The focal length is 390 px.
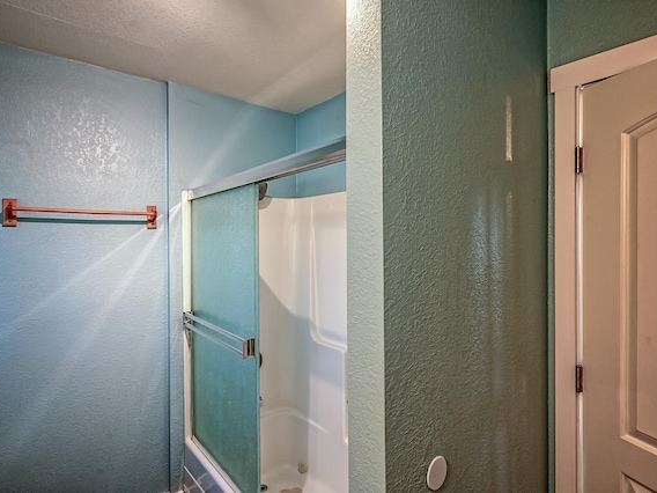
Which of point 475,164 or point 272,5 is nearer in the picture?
point 475,164

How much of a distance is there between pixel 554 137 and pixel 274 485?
89.2 inches

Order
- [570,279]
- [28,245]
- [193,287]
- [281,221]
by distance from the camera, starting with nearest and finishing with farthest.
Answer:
[570,279] < [28,245] < [193,287] < [281,221]

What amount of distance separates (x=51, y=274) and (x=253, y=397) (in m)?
1.18

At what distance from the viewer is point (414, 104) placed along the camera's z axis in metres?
0.93

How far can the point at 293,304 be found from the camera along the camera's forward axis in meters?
2.56

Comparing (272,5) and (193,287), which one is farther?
(193,287)

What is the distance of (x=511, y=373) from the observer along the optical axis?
1.20m

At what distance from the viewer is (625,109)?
112 cm

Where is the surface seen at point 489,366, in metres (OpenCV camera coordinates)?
(0.46, 0.34, 1.13)

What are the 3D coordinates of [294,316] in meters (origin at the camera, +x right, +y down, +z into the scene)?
(-0.23, 0.46, 2.55)

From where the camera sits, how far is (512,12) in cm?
121

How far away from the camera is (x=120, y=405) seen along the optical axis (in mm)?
2022

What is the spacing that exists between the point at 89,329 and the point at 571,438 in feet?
6.96

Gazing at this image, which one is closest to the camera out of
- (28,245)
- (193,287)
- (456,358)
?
(456,358)

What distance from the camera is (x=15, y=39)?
5.61 ft

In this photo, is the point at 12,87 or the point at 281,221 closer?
the point at 12,87

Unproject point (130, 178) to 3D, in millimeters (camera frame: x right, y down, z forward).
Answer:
(-1076, -366, 2057)

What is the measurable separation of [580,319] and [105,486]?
7.64 feet

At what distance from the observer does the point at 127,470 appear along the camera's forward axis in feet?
6.68

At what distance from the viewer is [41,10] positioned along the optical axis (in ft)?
4.94

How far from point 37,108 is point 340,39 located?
148 centimetres

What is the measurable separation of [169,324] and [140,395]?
40cm
